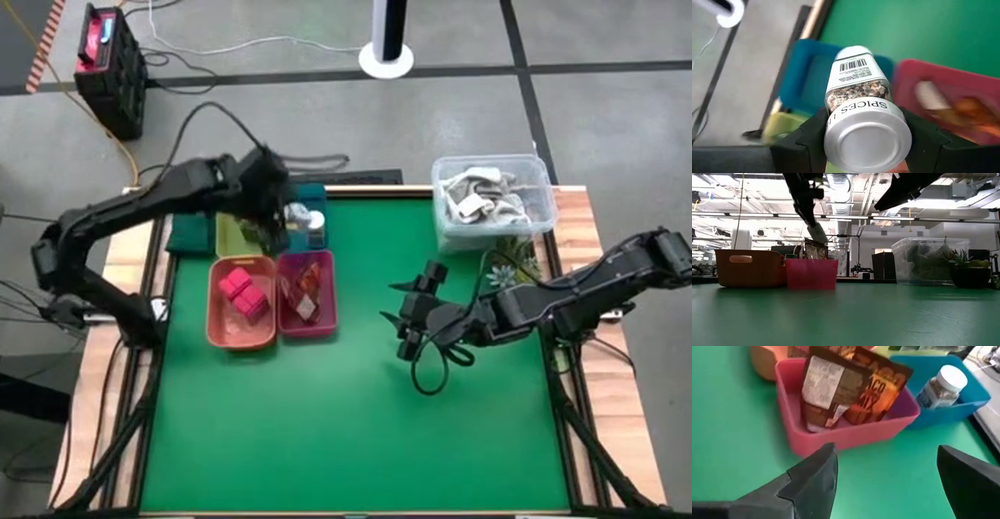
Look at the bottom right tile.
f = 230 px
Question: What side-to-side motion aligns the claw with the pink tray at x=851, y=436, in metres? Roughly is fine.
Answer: Left: 0.03 m

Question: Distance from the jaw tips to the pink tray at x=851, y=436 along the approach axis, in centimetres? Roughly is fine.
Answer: Approx. 17 cm

